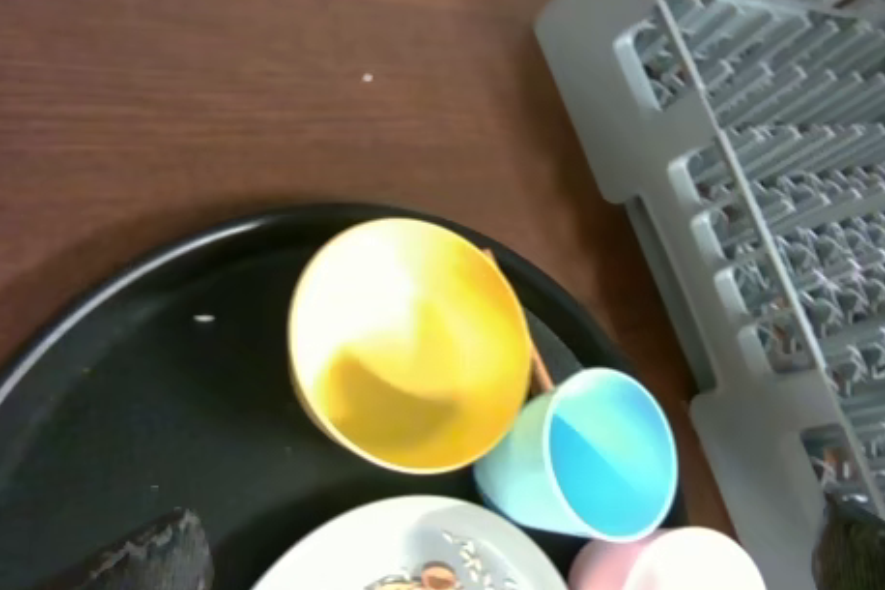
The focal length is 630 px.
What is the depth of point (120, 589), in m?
0.075
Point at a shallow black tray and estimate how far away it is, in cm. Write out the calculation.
Pixel: (138, 420)
Edges: (128, 270), (287, 546)
Size in the image = sqrt((287 - 128)^2 + (546 - 270)^2) = 319 px
Actual size: about 13.7 cm
Distance from the camera = focal length * actual size / size in the image = 630 * 13.7 / 319 = 27.1 cm
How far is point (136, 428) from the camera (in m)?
0.260
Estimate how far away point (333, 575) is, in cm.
27.9
